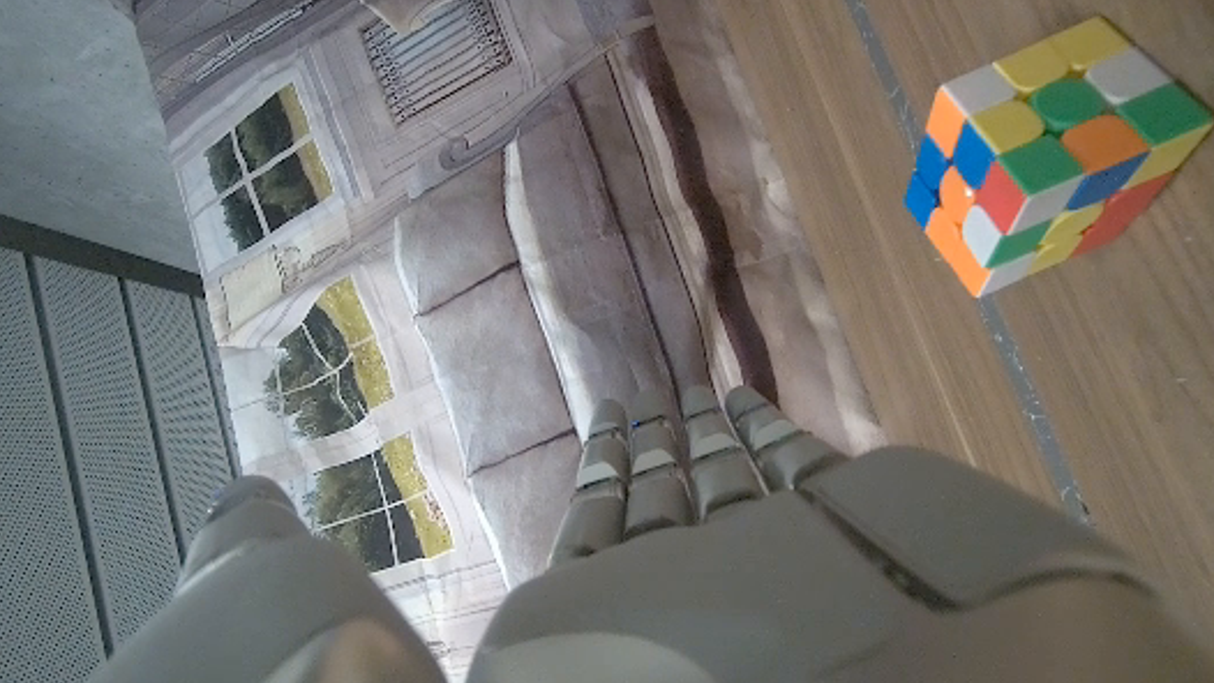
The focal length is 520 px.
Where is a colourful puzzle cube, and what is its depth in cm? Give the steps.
Pixel: (1065, 130)
Edge pixels: (1013, 56), (1097, 245)
Apparent span = √((1097 - 1013)² + (245 - 56)²) = 207 px
True span ≈ 7.2 cm
Depth = focal length · true span / apparent span = 520 · 7.2 / 207 = 18.1 cm
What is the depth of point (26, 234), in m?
1.19
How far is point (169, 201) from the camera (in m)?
1.28
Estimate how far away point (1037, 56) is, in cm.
17.9
